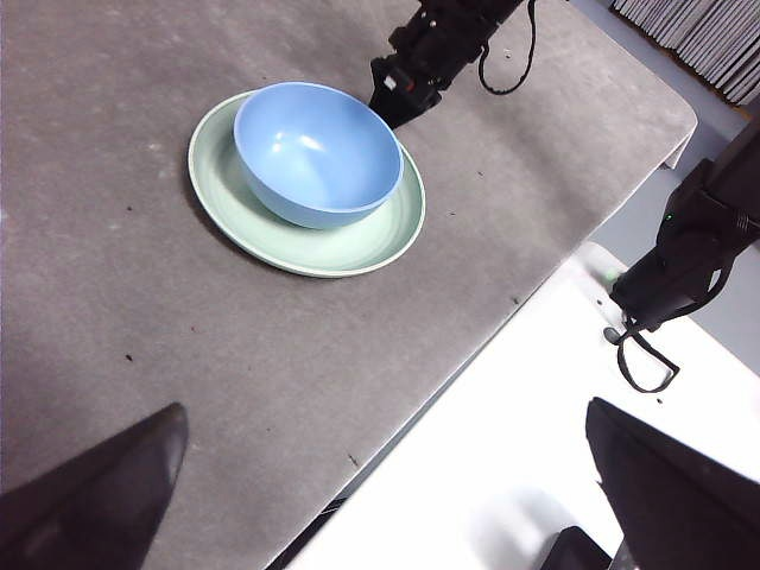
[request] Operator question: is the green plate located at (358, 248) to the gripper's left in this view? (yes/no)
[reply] yes
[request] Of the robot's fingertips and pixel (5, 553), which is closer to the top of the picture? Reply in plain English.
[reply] The robot's fingertips are closer to the top edge than pixel (5, 553).
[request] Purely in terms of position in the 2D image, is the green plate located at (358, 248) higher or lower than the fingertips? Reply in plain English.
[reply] The green plate located at (358, 248) is higher in the 2D image.
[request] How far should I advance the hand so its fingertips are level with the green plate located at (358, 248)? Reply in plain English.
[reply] Looking down the gripper's axis, the fingertips are behind the green plate located at (358, 248) by 33.2 centimeters.
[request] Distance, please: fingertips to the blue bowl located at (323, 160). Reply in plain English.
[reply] The gap between the jaw tips and the blue bowl located at (323, 160) is about 39.8 centimeters.
